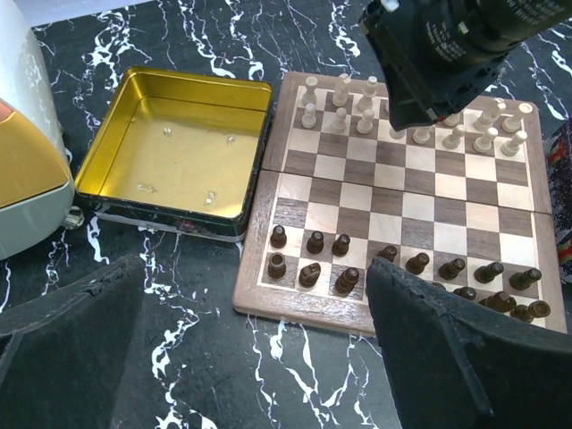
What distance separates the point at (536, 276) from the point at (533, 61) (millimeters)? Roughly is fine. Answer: 327 millimeters
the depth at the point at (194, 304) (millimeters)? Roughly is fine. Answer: 365 millimeters
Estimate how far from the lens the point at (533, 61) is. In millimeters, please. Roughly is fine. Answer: 516 millimeters
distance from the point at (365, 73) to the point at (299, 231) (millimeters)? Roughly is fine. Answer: 248 millimeters
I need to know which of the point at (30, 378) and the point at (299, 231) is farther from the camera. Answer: the point at (299, 231)
